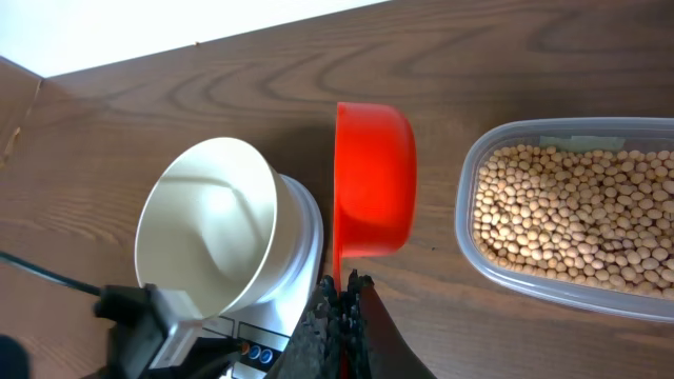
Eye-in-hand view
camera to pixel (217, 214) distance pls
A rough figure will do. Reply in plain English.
The camera sees pixel (217, 214) at a depth of 38 centimetres.
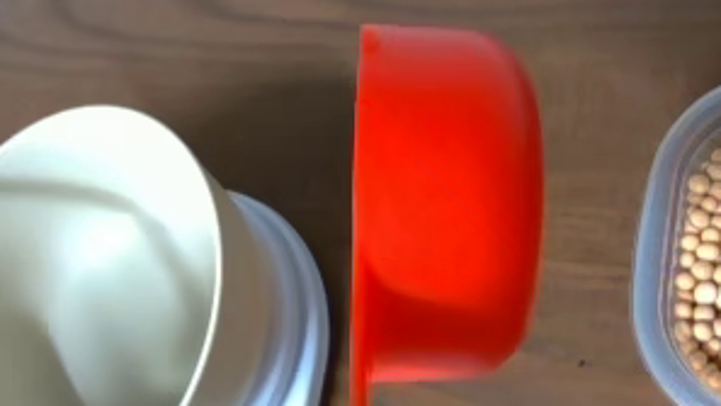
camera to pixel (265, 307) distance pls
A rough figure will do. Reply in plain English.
The camera sees pixel (265, 307) at a depth of 31 centimetres.
